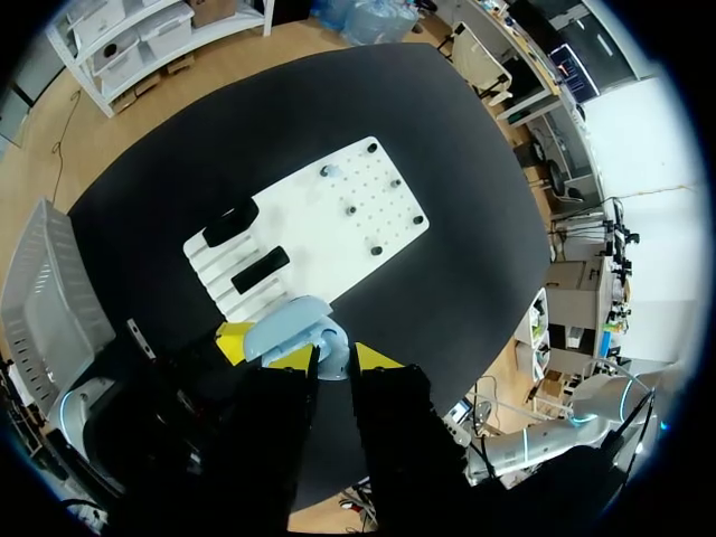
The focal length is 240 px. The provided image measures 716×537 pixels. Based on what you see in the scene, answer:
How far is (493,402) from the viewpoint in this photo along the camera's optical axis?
1.35 meters

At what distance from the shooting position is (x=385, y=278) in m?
0.31

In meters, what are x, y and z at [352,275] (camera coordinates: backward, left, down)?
(-0.293, -0.011, 0.018)

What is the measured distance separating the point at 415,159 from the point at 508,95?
1.61 m

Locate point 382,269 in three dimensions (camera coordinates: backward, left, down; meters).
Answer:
(-0.311, -0.051, 0.011)

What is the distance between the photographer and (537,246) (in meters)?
0.45

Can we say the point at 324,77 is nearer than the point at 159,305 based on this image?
No

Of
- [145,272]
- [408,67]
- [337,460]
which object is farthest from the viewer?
[408,67]

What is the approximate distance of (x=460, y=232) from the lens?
358mm

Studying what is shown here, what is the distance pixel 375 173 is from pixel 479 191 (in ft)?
0.73

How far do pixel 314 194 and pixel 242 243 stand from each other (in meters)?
0.10

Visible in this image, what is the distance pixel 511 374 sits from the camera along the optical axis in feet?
4.59

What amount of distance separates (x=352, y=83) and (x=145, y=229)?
1.241 ft

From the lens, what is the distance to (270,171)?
272 millimetres

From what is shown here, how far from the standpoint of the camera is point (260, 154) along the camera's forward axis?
268mm

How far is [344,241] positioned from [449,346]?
24.7 centimetres

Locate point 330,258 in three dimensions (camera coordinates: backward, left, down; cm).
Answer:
(-28.5, 1.6, -0.2)

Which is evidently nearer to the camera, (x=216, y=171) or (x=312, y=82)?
(x=216, y=171)

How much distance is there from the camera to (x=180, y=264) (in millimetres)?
236

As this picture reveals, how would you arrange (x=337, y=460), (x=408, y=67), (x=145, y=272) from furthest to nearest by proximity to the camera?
(x=408, y=67)
(x=337, y=460)
(x=145, y=272)

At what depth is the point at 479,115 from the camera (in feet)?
1.32

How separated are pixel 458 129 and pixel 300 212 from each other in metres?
0.35

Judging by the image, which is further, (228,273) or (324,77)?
(324,77)
